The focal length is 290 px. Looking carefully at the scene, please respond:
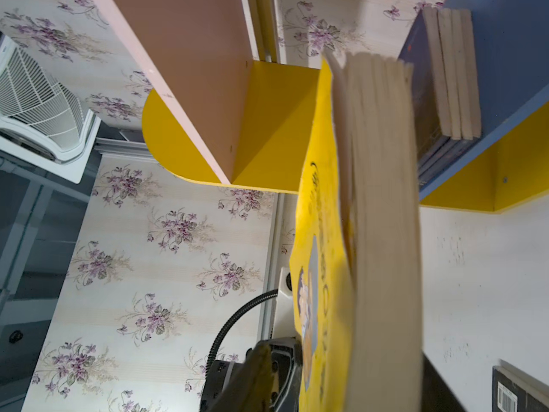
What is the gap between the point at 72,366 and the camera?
0.863 metres

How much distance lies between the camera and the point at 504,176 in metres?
0.354

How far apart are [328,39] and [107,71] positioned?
1.769ft

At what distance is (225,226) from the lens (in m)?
0.913

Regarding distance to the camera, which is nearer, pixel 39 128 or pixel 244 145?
pixel 244 145

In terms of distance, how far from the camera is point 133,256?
0.920 metres

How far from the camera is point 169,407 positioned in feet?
2.677

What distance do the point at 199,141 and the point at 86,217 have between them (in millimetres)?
803

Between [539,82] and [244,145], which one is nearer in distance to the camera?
[539,82]

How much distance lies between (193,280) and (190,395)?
0.266 metres

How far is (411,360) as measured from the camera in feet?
0.205

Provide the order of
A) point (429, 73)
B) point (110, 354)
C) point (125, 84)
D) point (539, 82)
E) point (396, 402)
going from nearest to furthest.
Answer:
point (396, 402) → point (539, 82) → point (429, 73) → point (125, 84) → point (110, 354)

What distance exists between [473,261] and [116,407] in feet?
2.946

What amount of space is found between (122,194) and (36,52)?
371mm

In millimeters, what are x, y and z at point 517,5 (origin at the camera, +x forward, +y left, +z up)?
(178, -180, 141)

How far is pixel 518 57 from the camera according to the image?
6.87 inches

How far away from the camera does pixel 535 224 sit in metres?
0.303

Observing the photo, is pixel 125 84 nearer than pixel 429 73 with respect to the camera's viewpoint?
No

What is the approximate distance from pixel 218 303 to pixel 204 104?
0.670 m

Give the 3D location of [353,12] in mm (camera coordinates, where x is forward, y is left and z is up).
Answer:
(434, -129, 292)

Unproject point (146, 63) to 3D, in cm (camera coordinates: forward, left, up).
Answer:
(20.7, 8.1, 8.9)

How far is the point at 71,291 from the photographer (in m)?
0.912

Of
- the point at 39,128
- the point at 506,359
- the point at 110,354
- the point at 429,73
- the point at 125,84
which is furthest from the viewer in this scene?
the point at 39,128
